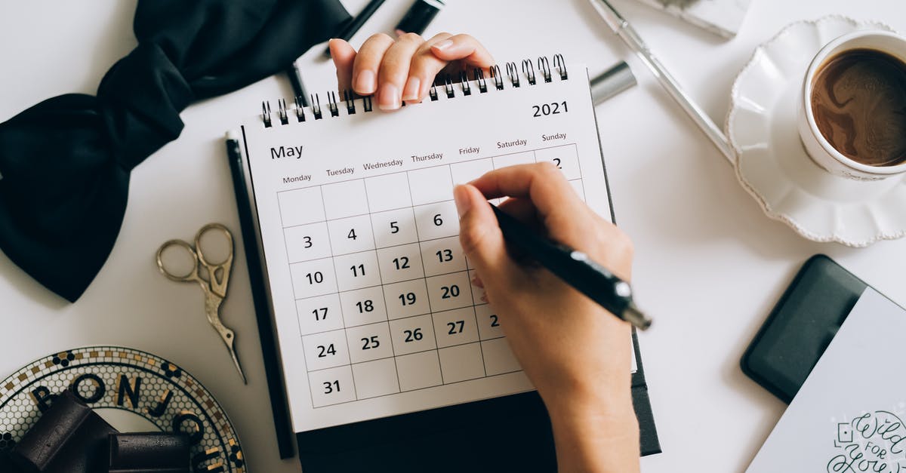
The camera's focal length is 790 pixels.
Say which is physically larger, the spiral binding of calendar at pixel (435,90) or the scissors. Format: JSON
Answer:
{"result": "spiral binding of calendar"}
Give me the width of the desk calendar at pixel (399,239), please. (Unit: cm) Format: JSON
Answer:
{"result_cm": 22.4}
Hey, how wide's the black pencil at pixel (259,301)? (Unit: cm) Format: JSON
Answer:
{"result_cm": 0.8}
Compute the real length of the black pencil at pixel (259,301). (Unit: cm) Format: JSON
Answer:
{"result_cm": 19.4}
I want to know how far the desk calendar at pixel (399,239) is from the camera. (Unit: cm) Format: JSON
Answer:
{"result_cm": 42.4}
